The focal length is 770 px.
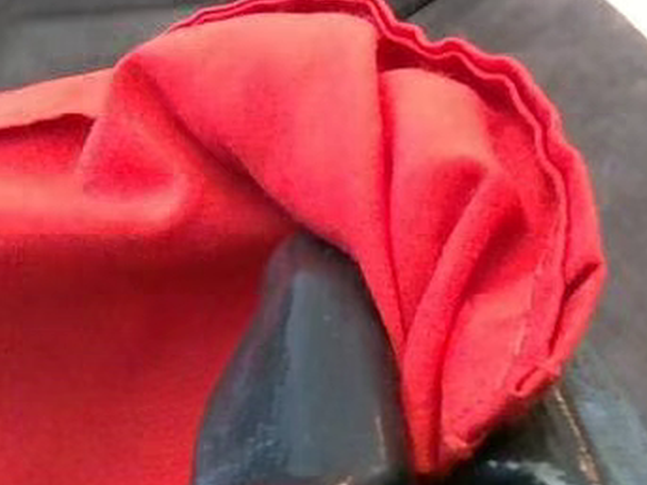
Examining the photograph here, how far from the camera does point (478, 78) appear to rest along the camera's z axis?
0.082 metres

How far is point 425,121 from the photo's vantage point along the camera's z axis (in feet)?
0.238

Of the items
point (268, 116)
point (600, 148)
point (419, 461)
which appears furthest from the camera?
point (600, 148)

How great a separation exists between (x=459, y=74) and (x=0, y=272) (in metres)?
0.063

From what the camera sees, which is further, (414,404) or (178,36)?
(178,36)

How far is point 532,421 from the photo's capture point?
0.059 metres

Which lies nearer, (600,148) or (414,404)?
(414,404)

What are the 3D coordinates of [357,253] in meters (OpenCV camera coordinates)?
(0.003, 0.001, 0.067)

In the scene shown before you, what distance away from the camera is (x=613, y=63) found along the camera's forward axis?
0.659 m

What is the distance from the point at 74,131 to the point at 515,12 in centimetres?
70.3

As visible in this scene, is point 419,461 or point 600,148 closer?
point 419,461

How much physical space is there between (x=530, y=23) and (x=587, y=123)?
16.4 cm

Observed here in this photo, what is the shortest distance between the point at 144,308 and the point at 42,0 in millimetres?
716

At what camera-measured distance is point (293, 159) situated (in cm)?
7.9

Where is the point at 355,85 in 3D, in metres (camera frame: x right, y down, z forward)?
(0.003, -0.015, 0.076)

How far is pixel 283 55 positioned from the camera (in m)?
0.084

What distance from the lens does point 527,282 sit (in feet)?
0.209

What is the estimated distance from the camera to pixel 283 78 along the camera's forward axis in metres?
0.082

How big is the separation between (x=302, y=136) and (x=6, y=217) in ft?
0.145

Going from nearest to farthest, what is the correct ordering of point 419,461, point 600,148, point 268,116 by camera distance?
point 419,461, point 268,116, point 600,148

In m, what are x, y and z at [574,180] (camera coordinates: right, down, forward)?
(0.022, -0.006, 0.070)

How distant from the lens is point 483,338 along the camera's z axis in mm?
61
